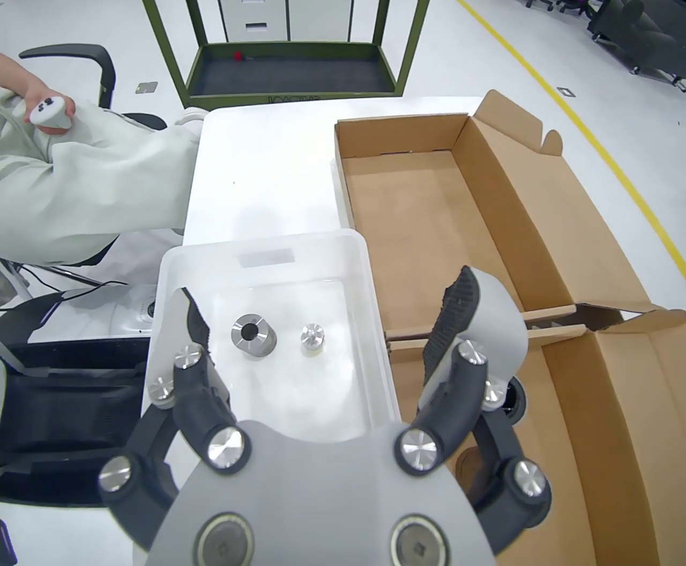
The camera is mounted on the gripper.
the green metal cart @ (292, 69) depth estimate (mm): 878
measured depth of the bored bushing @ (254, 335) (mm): 261
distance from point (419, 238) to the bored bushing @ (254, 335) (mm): 254
